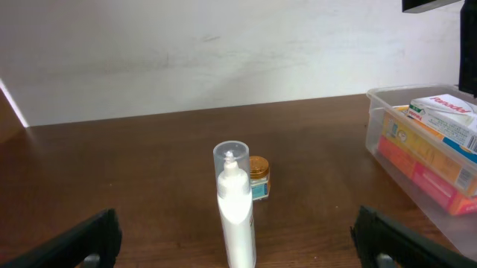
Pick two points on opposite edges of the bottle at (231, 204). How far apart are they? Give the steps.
Actual size ≈ 2.8 cm
Opposite edges: (218, 206), (252, 203)
Size in the image = √((252 − 218)² + (206 − 203)²) = 34 px
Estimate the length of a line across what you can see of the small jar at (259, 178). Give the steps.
Actual size ≈ 5.9 cm
Opposite edges: (258, 157), (261, 199)
Size in the image = √((261 − 258)² + (199 − 157)²) = 42 px
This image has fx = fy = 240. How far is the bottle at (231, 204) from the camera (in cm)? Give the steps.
Depth = focal length × actual size / size in the image = 240 × 2.8 / 34 = 19.8 cm
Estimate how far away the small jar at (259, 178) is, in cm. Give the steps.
Depth = focal length × actual size / size in the image = 240 × 5.9 / 42 = 33.7 cm
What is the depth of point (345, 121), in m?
0.511
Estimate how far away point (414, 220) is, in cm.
28.5
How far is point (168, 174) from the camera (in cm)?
40.6
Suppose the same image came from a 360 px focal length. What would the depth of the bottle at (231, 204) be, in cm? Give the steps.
Depth = focal length × actual size / size in the image = 360 × 2.8 / 34 = 29.6 cm
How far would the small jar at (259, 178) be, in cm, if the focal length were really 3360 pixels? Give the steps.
Depth = focal length × actual size / size in the image = 3360 × 5.9 / 42 = 472.0 cm
